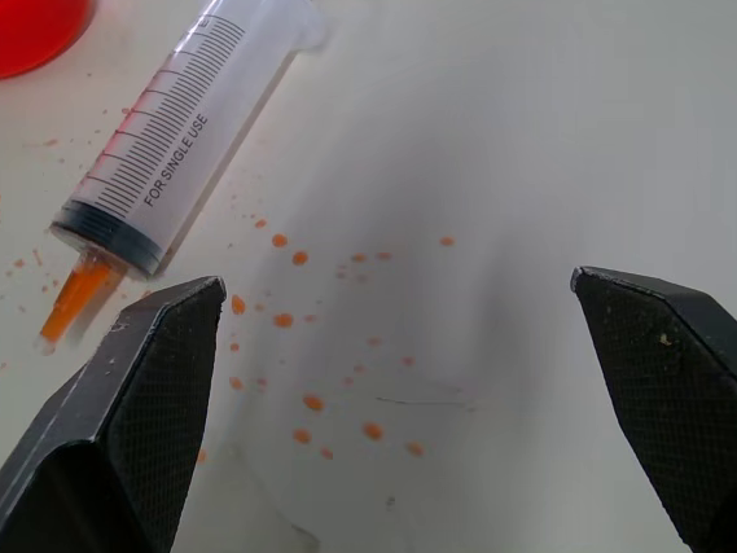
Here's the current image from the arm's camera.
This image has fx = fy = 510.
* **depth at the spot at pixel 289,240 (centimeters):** 20
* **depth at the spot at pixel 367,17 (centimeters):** 25
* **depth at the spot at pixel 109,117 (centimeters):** 23
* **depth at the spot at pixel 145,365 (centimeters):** 7
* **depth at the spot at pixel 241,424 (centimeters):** 18
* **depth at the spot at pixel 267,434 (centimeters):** 17
